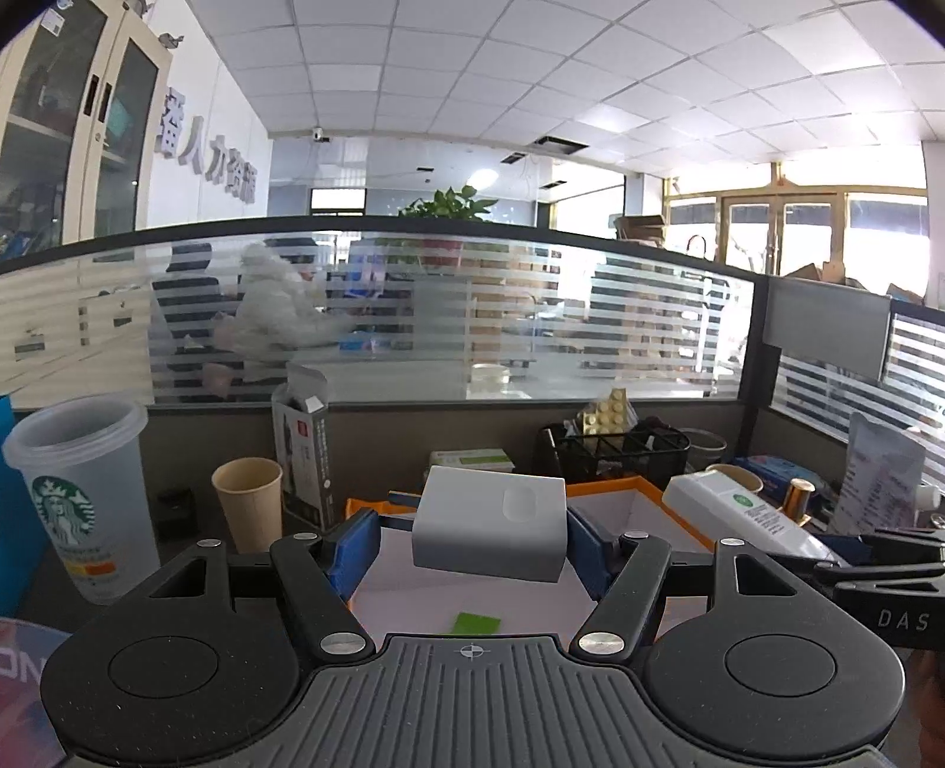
If a robot asked for the leftmost of the beige paper cup at [251, 518] and the white charger block at [487, 523] picked the beige paper cup at [251, 518], did it make a mistake?
No
To narrow the gap between the beige paper cup at [251, 518] and the white charger block at [487, 523] by nudging only the white charger block at [487, 523], which side of the white charger block at [487, 523] do you touch, left or right, in the camera's view?
Right
Considering only the white charger block at [487, 523] and the beige paper cup at [251, 518], is the beige paper cup at [251, 518] in the foreground or the background?
The background
